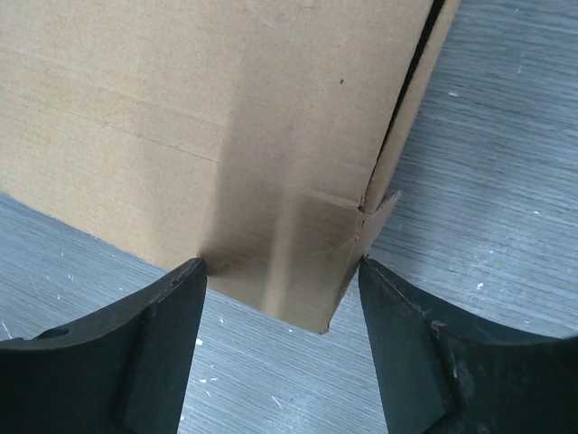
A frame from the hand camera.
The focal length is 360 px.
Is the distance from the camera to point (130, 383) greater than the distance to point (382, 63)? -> Nope.
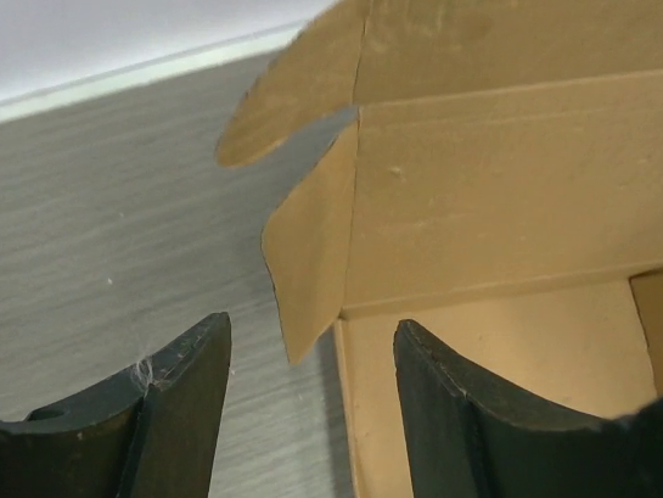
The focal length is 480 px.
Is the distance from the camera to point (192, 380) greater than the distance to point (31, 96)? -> Nope.
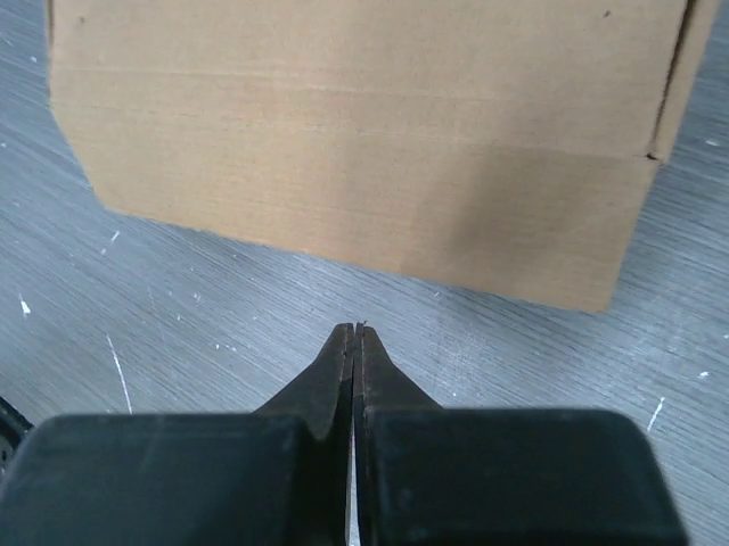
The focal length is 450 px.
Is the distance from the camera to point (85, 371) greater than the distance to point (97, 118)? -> Yep.
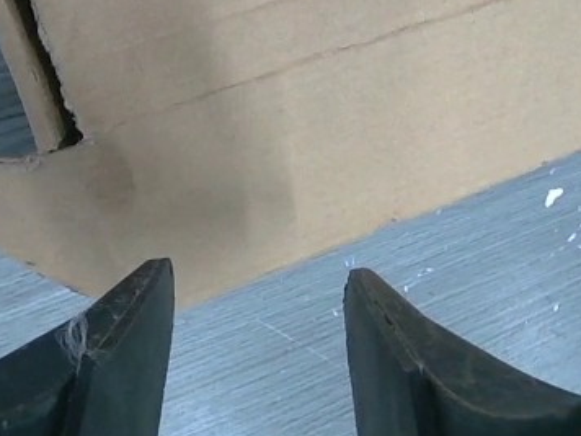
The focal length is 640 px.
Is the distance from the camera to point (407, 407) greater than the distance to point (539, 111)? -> Nope.
